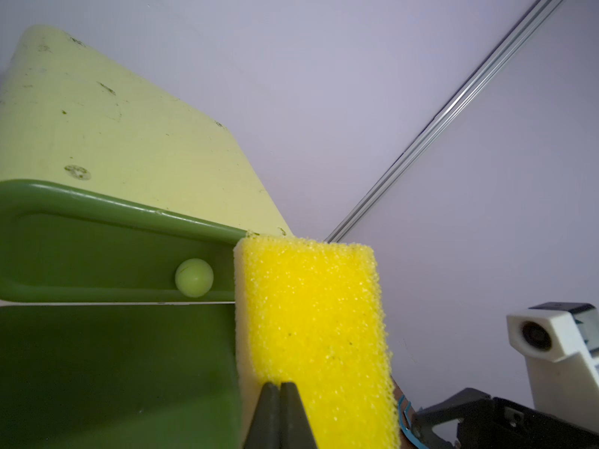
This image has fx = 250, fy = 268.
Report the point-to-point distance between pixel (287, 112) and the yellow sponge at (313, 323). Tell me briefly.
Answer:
Just about 45.5 centimeters.
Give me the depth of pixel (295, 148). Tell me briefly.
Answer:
Roughly 55.2 centimeters from the viewpoint.
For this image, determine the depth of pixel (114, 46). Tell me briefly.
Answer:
It's about 30.2 centimeters away.
